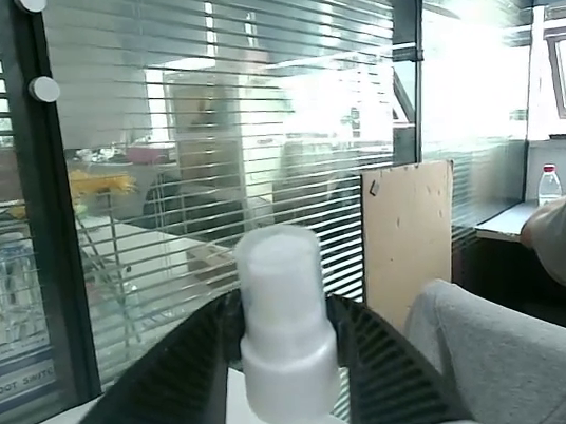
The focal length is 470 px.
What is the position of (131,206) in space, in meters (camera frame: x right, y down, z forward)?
(-0.224, -0.008, 0.719)

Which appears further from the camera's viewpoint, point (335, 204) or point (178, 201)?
point (335, 204)

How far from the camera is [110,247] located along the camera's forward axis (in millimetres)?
702

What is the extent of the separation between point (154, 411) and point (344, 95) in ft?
3.369

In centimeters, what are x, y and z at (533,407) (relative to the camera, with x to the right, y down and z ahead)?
(23.5, 18.4, 43.2)

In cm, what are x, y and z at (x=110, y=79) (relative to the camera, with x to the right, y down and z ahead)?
(-23.2, -17.8, 66.2)

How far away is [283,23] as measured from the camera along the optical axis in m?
0.898

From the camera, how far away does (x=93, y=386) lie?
683 mm

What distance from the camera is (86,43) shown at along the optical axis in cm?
63.1

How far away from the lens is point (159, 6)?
70.3 centimetres

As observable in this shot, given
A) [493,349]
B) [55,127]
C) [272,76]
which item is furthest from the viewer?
[272,76]

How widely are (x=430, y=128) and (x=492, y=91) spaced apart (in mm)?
460

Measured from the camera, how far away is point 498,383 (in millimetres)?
452

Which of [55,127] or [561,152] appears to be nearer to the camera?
[55,127]

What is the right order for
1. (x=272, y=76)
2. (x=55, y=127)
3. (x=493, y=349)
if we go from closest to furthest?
(x=493, y=349), (x=55, y=127), (x=272, y=76)

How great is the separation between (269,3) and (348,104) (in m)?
0.296

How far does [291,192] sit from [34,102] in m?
0.504

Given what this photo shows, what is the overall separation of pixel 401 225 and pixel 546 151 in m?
1.174

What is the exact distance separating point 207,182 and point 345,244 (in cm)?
43.0

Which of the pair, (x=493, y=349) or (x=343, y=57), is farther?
(x=343, y=57)

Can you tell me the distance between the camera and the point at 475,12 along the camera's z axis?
4.819 ft

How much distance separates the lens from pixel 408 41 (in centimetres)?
121.4

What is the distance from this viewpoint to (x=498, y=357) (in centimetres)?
44.2
